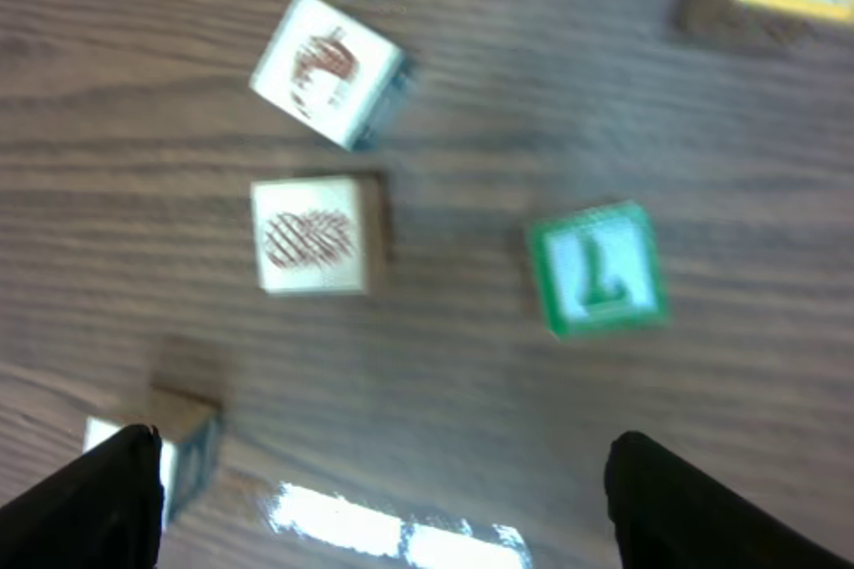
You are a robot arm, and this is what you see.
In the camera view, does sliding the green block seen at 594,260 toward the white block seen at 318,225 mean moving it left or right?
Left.

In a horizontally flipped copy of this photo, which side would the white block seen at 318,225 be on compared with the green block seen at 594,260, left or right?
Right.

